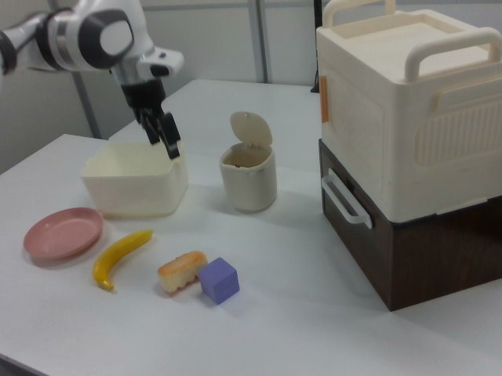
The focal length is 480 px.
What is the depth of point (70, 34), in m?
0.723
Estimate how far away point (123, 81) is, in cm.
85.6
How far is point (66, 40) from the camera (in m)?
0.729
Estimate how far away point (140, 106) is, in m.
0.888
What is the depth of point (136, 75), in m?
0.847
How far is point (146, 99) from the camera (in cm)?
88.1
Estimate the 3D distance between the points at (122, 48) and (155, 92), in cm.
12.9
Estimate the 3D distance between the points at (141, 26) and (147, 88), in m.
0.110
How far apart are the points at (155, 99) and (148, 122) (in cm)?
5.2
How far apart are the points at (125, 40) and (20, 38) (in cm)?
16.1
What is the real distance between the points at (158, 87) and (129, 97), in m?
0.058
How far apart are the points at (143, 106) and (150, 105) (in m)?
0.014
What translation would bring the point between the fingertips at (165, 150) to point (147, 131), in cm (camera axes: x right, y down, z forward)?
-3.8, -4.0, 0.9
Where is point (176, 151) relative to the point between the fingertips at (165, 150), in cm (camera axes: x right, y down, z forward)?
3.1, 0.7, -5.0
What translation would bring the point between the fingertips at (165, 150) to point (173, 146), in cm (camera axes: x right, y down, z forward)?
2.7, -0.2, -5.5
